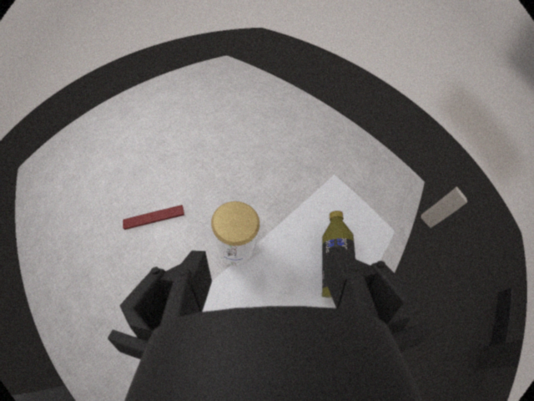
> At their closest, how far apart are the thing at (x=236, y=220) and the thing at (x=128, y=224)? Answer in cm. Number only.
9
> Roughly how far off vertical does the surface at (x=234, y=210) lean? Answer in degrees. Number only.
90
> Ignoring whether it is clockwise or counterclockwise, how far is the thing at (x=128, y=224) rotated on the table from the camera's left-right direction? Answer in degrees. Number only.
20
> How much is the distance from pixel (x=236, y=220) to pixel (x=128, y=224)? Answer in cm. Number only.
26
